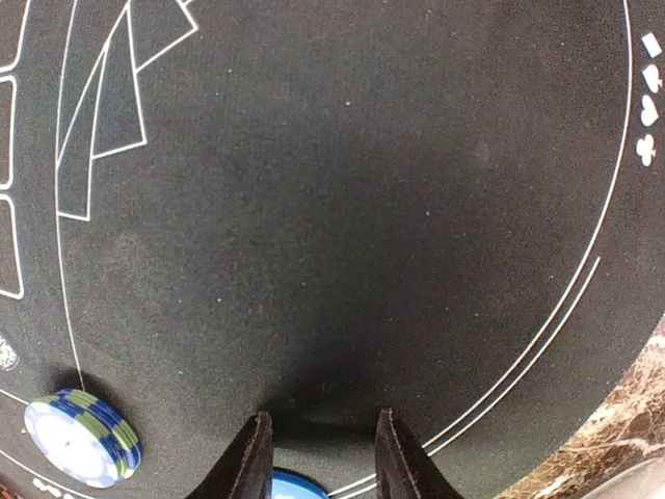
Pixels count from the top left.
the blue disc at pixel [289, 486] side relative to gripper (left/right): left
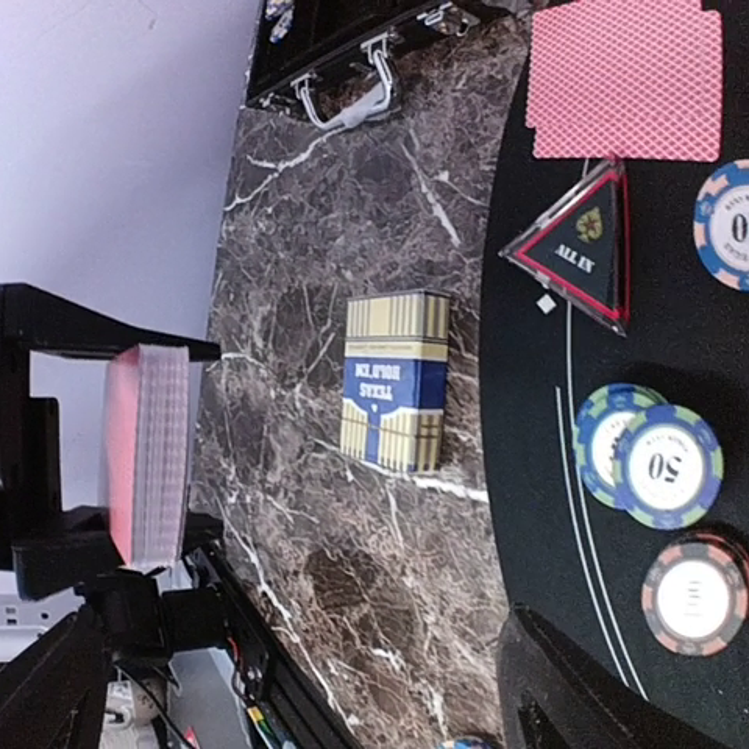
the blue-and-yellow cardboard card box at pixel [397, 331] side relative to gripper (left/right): right
